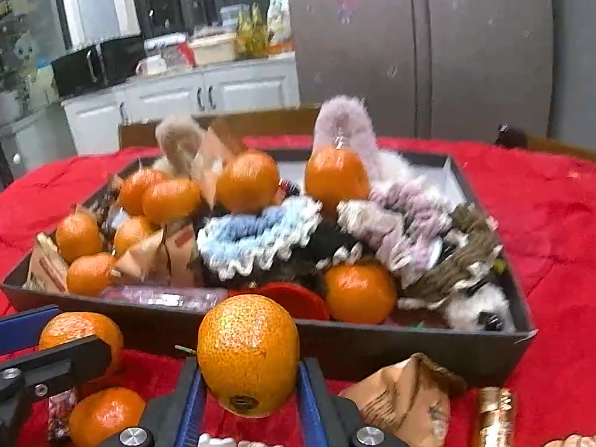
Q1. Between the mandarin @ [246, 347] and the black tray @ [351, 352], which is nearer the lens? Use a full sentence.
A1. Between the black tray @ [351, 352] and the mandarin @ [246, 347], the one that comes first in depth is the mandarin.

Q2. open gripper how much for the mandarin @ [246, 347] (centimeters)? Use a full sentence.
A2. The span of the mandarin @ [246, 347] from edge to edge is 3.1 cm.

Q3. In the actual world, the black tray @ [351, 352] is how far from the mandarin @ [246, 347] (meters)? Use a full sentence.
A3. distance from the black tray @ [351, 352] to the mandarin @ [246, 347] is roughly 0.065 m

